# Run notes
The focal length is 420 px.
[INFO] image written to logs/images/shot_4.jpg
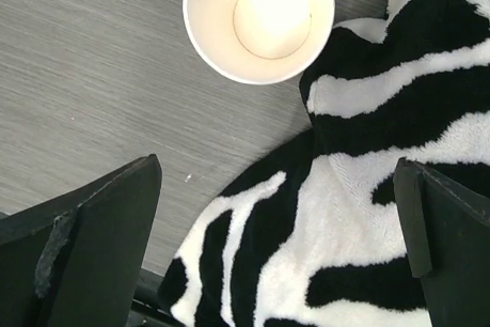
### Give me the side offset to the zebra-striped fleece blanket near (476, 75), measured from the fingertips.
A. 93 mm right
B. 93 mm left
A

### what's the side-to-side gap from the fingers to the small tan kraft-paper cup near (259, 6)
18 mm left

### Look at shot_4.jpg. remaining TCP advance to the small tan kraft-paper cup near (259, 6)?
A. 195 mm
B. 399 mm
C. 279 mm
A

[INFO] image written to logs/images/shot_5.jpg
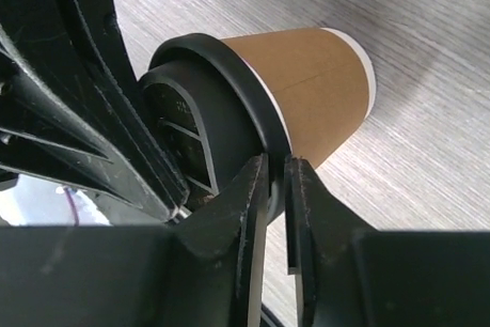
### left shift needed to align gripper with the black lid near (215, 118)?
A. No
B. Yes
B

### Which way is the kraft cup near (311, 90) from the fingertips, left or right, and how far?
13 mm right

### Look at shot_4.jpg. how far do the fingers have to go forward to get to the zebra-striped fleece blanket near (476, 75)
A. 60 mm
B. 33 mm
A

